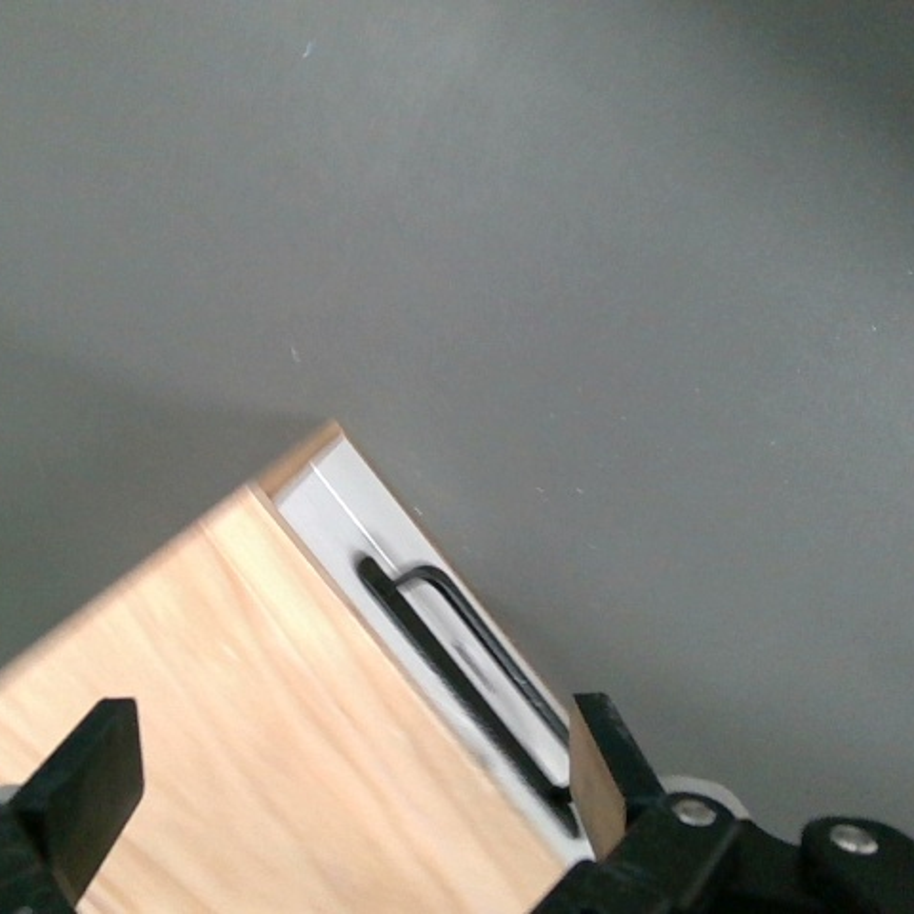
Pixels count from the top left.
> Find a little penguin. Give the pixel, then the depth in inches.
Not visible
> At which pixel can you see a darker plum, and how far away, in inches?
No darker plum in view
> Find a handle and give the pixel.
(459,675)
